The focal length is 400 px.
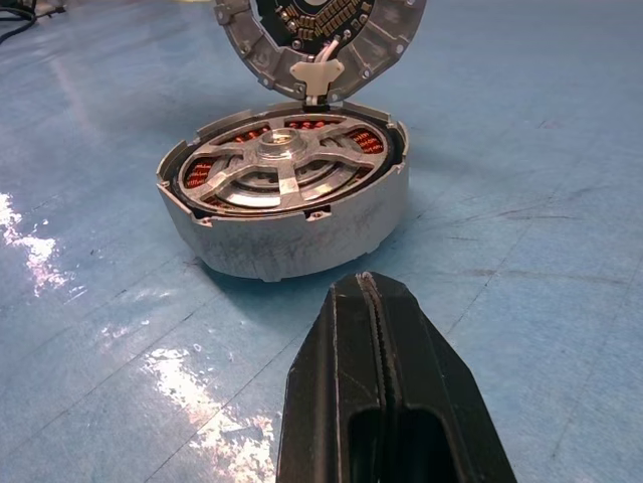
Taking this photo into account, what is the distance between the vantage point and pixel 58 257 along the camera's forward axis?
178 millimetres

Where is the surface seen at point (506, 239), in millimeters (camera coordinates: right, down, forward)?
(73, 0, 151)

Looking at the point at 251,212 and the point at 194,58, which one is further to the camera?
the point at 194,58

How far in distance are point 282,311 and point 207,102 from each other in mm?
224

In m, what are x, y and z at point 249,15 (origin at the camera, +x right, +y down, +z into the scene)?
(-0.031, -0.104, 0.182)

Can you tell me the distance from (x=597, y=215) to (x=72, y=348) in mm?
201

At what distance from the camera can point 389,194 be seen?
139mm

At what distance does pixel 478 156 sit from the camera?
196mm

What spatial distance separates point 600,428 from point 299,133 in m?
0.141

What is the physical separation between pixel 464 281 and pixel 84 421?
12.9 cm

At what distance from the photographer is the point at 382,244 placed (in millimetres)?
160

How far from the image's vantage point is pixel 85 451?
4.31 inches

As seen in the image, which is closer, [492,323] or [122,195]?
[492,323]

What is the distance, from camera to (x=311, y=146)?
6.32 inches

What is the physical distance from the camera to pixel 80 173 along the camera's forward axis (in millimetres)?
239

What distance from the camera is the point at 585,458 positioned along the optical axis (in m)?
0.094

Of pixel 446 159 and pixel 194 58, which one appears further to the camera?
pixel 194 58
